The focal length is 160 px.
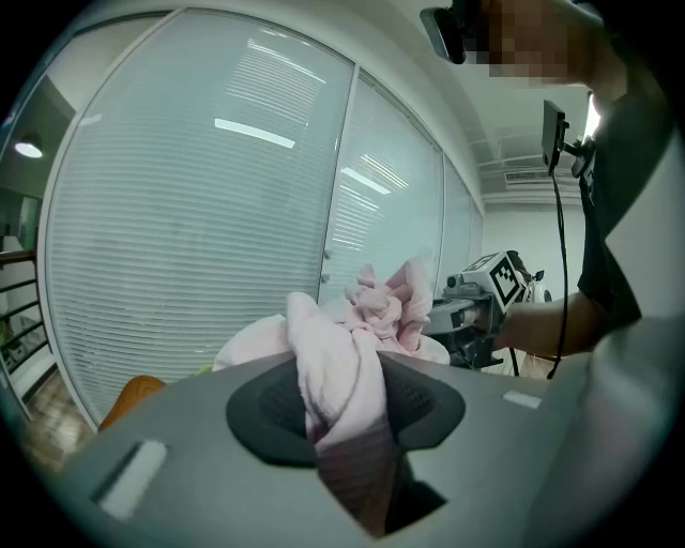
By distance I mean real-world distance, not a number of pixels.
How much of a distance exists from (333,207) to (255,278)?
43.2cm

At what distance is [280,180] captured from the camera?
53.3cm

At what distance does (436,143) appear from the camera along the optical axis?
1208 mm

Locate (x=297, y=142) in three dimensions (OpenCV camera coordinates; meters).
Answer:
(-0.187, -0.524, 0.540)

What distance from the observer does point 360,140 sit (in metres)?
0.71

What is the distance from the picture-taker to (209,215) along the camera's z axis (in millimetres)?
415

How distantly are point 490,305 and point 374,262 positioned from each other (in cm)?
68.3

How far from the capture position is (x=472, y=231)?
6.451 feet

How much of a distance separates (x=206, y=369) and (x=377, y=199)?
1076mm

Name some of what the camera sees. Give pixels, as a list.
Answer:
- pink cloth [336,369]

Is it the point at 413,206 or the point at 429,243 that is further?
the point at 429,243

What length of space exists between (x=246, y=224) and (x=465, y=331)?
24.91 inches

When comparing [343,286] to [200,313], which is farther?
[343,286]

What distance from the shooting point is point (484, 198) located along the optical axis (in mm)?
2303

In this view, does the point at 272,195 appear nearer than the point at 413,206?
Yes

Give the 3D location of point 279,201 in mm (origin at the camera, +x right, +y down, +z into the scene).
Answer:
(-233, -257, 545)

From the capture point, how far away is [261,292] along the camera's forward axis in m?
0.55

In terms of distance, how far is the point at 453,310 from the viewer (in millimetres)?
168
